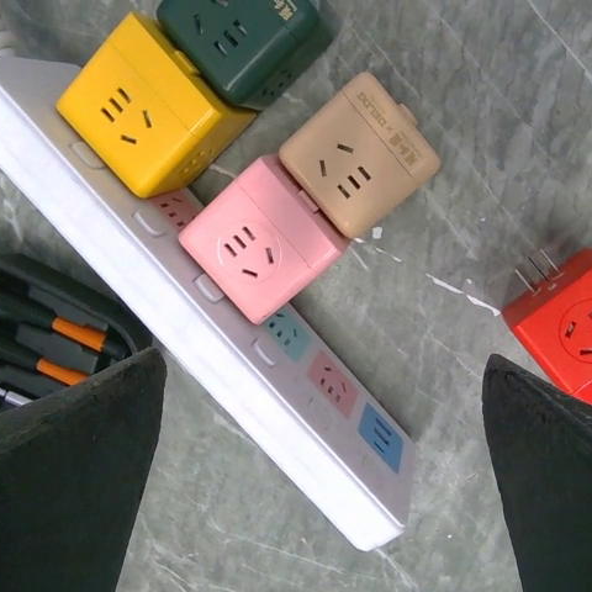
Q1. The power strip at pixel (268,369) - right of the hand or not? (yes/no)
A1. no

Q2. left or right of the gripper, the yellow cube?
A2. left

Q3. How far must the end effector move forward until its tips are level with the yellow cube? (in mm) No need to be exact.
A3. 139 mm

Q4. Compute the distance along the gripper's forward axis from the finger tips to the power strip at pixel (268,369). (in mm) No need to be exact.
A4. 57 mm

